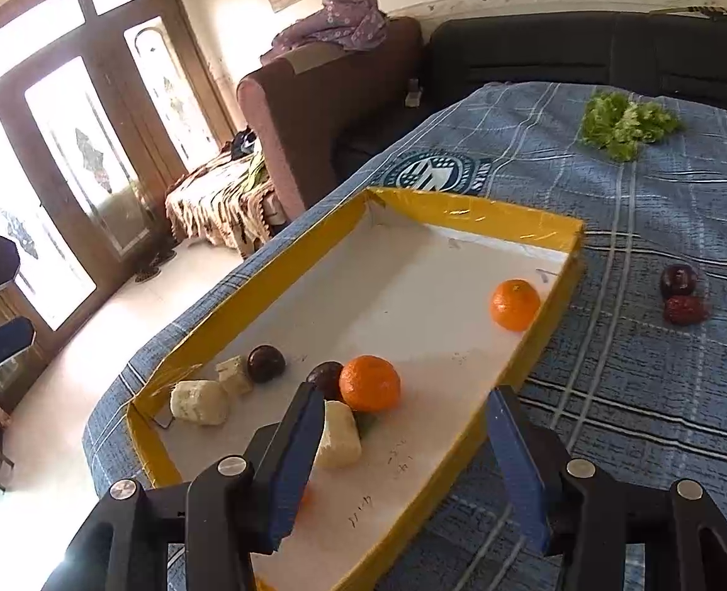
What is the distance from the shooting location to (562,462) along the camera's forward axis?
0.238 feet

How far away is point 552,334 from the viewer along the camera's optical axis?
0.236 meters

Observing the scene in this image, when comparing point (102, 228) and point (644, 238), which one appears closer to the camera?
point (644, 238)

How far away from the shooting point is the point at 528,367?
205 millimetres

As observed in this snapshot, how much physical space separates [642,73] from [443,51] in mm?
851

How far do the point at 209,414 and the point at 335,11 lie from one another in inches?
58.27

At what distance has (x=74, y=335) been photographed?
7.683 feet

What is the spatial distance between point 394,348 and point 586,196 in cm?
24.2

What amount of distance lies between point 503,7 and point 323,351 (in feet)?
5.778

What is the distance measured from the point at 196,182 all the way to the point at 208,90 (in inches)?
45.15

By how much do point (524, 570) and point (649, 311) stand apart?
0.189m

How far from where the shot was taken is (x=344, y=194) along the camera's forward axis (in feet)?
1.547

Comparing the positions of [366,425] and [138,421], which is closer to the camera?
[366,425]

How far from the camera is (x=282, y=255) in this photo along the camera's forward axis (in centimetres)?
34.5

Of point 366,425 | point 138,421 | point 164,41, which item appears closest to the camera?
point 366,425

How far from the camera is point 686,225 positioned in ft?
0.800

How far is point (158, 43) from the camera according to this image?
7.652ft

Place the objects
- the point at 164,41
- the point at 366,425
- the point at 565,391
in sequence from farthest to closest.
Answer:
1. the point at 164,41
2. the point at 366,425
3. the point at 565,391

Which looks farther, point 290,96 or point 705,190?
point 290,96

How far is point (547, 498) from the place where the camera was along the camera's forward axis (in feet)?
0.207

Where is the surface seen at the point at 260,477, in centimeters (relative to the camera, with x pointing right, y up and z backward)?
(-2.3, -3.8, -7.4)

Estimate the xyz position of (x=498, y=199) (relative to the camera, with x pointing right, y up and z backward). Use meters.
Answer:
(0.136, 0.098, -0.368)

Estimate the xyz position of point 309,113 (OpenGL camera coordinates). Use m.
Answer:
(-0.211, 0.671, -1.316)
